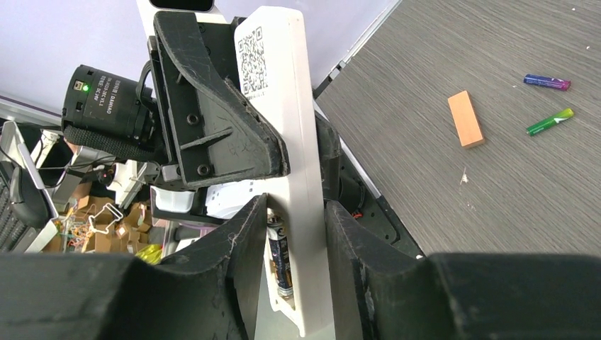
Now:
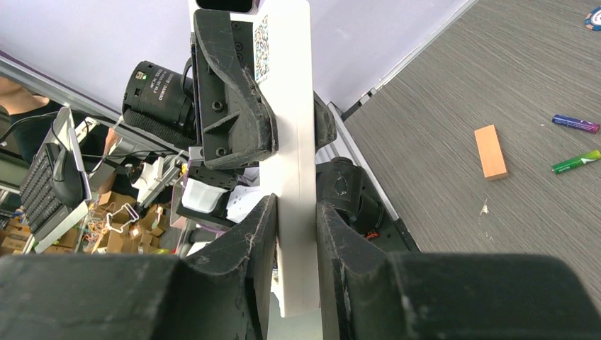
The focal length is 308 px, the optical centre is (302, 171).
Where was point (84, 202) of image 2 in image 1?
[52, 221]
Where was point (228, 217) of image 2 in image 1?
[208, 213]
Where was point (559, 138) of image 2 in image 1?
[532, 98]
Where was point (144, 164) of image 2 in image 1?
[117, 165]
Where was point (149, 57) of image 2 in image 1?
[95, 54]
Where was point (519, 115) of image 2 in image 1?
[490, 77]
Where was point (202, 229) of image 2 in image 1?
[185, 227]
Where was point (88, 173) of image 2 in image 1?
[53, 187]
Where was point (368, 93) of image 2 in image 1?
[337, 66]
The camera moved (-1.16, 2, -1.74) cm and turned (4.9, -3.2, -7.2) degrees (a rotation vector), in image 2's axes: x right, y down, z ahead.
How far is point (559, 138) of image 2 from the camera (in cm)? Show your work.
Match in image 1: (532, 98)
Lens distortion: small
Corrected for the turn = (532, 98) rotated by (-4.9, 3.2, 7.2) degrees = (563, 154)
Shift in y = 154 - 138 = 16 px
Pixels from centre = 154 - 171 = -17 px
Depth = (focal length · move down - pixels from centre · move ahead) / shift = (308 · 2 - (-17) · (-1.74)) / 16 = (616 - 29.58) / 16 = 586.42 / 16 = 36.7 cm
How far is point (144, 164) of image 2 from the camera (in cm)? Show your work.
Match in image 1: (117, 165)
Lens distortion: small
Corrected for the turn = (117, 165) rotated by (-4.9, 3.2, 7.2) degrees = (140, 170)
Shift in y = 170 - 164 = 6 px, too small to triangulate
Estimated depth ≈ 124.2 cm
